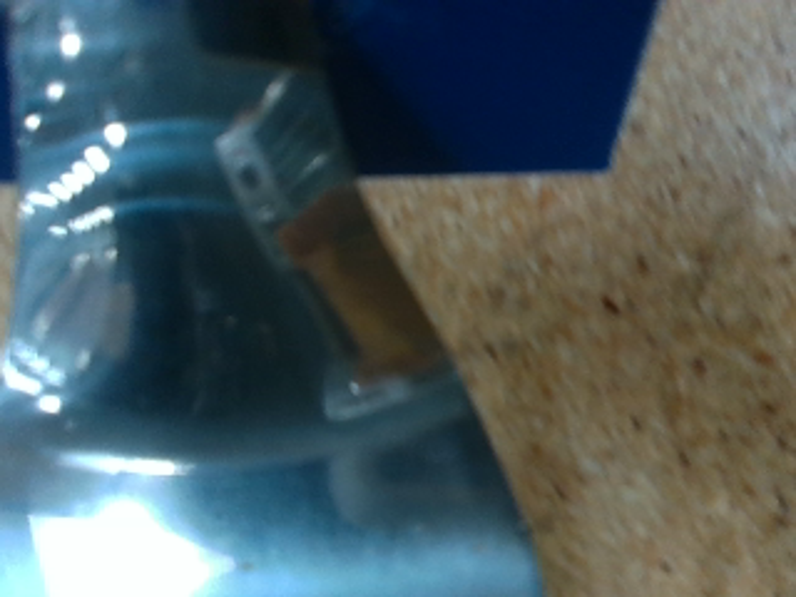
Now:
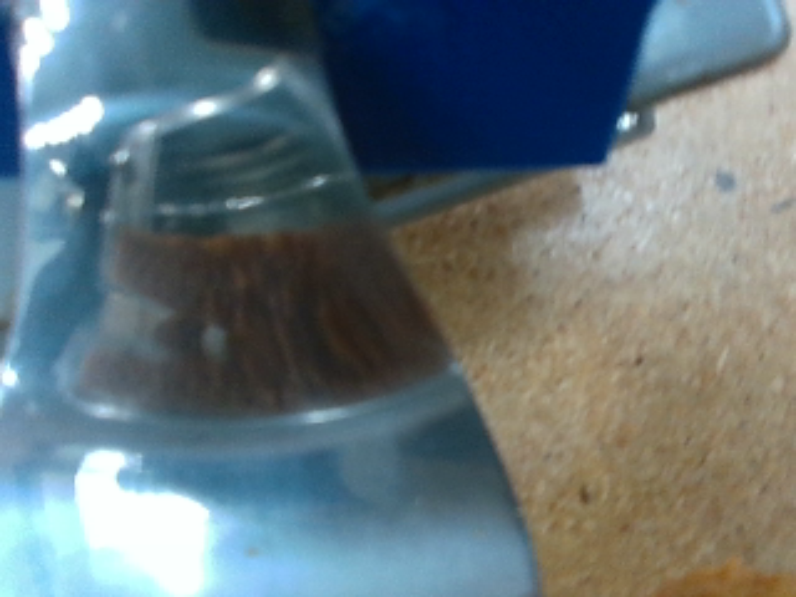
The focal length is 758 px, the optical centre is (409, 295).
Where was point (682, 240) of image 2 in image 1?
out of view
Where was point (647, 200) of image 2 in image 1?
out of view
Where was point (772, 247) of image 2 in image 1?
out of view
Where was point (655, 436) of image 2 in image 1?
out of view
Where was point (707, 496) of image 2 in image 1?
out of view
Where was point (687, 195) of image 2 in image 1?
out of view
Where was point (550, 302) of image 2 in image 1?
out of view
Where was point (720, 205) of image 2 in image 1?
out of view
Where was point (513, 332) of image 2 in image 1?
out of view
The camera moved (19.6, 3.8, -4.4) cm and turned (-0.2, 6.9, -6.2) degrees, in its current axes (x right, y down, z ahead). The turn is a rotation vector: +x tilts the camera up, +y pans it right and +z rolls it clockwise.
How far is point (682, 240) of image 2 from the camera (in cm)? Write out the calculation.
Match in image 1: out of view, so can't triangulate
Depth: about 13.2 cm
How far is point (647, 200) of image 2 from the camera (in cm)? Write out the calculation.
Match in image 1: out of view, so can't triangulate
Depth: about 13.3 cm
